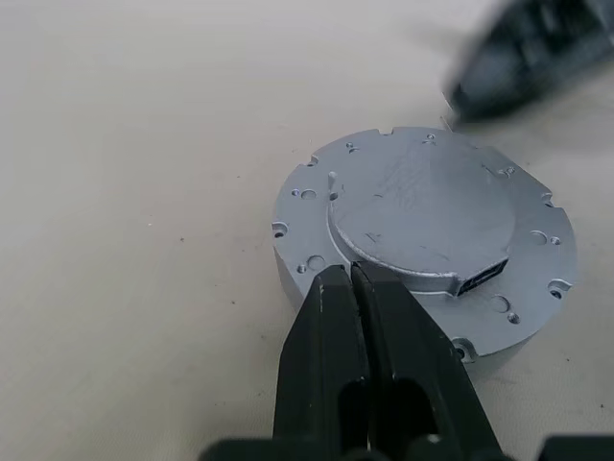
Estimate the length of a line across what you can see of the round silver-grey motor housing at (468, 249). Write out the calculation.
Real span: about 9.2 cm
Edges: (280, 190), (574, 283)
Span in pixels = sqrt((574 - 280)^2 + (283 - 190)^2) = 308 px
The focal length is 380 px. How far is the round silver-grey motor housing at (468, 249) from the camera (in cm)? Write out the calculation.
Depth = focal length * real span / span in pixels = 380 * 9.2 / 308 = 11.4 cm
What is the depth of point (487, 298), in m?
0.102
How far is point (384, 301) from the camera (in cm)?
7.4
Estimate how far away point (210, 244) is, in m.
0.148
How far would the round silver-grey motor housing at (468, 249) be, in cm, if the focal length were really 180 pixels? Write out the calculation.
Depth = focal length * real span / span in pixels = 180 * 9.2 / 308 = 5.4 cm
